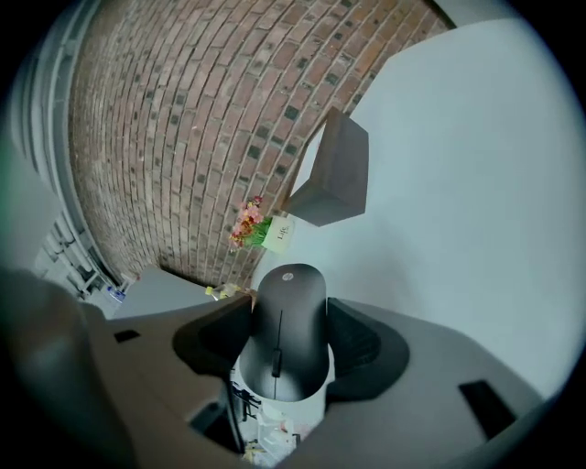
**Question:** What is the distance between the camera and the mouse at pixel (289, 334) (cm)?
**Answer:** 6.9

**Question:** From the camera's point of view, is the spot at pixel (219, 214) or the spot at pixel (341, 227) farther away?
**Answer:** spot at pixel (219, 214)

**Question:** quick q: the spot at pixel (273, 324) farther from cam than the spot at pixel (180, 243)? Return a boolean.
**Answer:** False

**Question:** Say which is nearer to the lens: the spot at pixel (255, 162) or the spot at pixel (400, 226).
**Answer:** spot at pixel (400, 226)

